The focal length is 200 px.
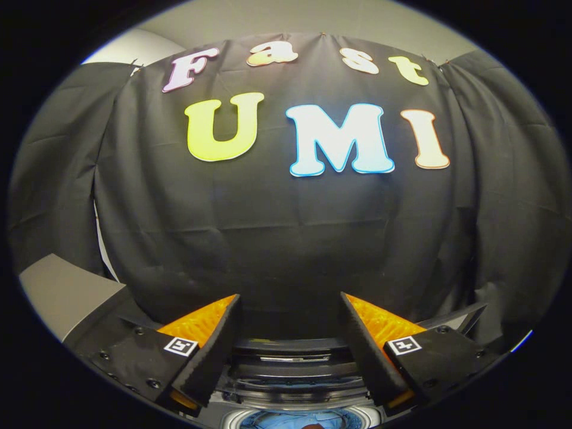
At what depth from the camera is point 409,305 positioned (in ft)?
2.14

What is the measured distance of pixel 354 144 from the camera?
1.951 ft

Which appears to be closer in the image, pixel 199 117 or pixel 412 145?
pixel 412 145

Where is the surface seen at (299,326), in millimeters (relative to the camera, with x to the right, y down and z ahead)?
(52, 548, 707)

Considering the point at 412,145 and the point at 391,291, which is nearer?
the point at 412,145

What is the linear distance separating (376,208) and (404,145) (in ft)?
0.97

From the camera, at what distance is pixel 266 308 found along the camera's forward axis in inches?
27.63

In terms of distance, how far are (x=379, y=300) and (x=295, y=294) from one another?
0.35 meters

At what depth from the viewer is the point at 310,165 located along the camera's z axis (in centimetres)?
62.7

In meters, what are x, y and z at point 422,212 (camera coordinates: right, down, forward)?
(0.501, -0.015, 0.592)

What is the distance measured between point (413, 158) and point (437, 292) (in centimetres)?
70.2

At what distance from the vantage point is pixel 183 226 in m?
0.67

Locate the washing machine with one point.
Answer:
[295, 381]

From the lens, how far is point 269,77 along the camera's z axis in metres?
0.61

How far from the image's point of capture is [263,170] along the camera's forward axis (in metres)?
0.65

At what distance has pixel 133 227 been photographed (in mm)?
631

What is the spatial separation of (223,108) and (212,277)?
76.4cm
